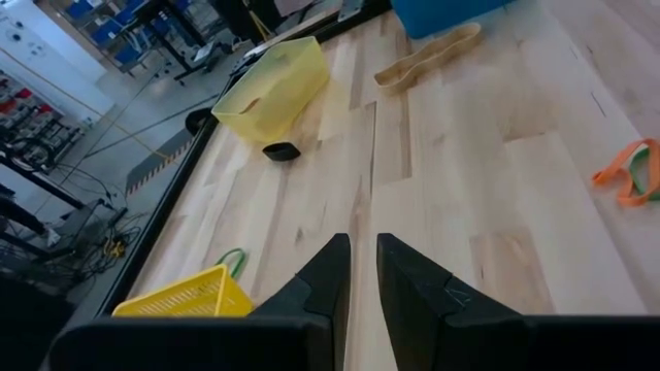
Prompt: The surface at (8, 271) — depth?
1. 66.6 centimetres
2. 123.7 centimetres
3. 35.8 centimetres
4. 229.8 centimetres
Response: 4. 229.8 centimetres

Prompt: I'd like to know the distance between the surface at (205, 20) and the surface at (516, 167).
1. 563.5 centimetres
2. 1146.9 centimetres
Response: 1. 563.5 centimetres

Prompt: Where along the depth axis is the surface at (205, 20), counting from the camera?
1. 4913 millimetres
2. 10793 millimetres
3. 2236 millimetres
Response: 1. 4913 millimetres

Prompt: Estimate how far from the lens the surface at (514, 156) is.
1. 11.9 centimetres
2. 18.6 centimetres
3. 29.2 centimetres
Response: 3. 29.2 centimetres

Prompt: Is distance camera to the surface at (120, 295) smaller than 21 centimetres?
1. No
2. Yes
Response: 1. No

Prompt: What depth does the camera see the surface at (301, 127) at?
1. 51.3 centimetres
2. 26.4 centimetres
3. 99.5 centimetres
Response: 1. 51.3 centimetres

